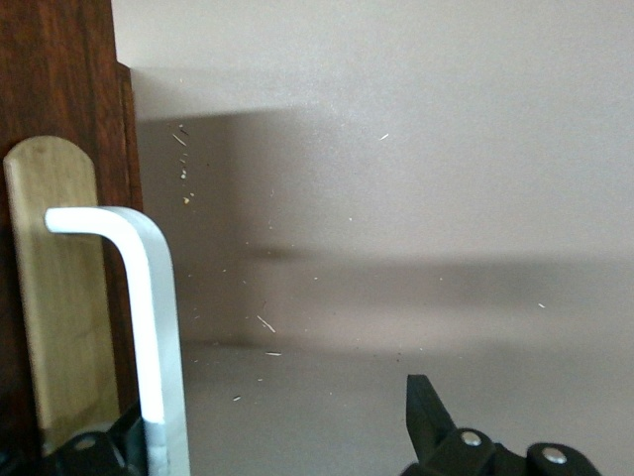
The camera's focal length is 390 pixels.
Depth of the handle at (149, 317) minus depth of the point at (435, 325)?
-14.5 cm
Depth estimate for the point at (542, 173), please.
22.6 cm
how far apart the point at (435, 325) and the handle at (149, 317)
19.3 cm
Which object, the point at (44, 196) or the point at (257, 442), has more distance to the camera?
The point at (257, 442)
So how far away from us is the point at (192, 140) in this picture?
26.4 cm
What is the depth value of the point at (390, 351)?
26.0 cm
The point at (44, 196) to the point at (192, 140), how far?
15.7 cm
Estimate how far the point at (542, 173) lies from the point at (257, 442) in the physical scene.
27.2 cm
